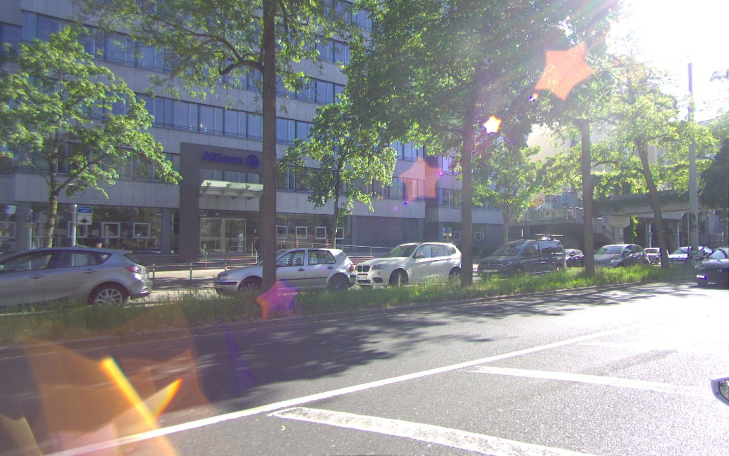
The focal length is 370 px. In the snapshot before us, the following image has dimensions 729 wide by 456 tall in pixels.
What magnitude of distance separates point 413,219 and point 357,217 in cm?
627

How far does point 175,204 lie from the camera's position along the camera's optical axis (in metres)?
26.6

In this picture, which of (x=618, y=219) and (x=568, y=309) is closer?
(x=568, y=309)

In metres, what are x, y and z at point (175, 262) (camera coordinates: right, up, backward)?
(-11.94, -1.91, -23.34)

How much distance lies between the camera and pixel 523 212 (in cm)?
3565

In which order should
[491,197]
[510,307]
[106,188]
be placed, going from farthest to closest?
[491,197]
[106,188]
[510,307]

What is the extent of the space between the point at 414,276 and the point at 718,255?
1181 centimetres

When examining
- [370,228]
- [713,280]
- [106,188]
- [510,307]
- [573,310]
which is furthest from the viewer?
[370,228]

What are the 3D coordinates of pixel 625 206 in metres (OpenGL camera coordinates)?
(25.36, 2.29, -36.72)

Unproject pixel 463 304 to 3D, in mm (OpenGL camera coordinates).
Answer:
(2425, -1782, -9440)

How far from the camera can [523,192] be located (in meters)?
29.8

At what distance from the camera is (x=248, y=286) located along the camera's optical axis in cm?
940

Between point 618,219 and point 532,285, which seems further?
point 618,219

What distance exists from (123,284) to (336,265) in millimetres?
5351

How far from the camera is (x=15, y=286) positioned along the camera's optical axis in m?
7.49

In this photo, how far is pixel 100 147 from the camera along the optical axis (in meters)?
15.1

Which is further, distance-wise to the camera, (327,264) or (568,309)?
(327,264)

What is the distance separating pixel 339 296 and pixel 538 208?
99.9ft

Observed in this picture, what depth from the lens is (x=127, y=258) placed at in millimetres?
8750

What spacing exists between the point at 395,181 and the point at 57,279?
101ft

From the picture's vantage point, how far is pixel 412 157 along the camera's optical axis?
37688 millimetres

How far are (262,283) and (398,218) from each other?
29064mm

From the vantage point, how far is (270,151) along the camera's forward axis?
8.67m
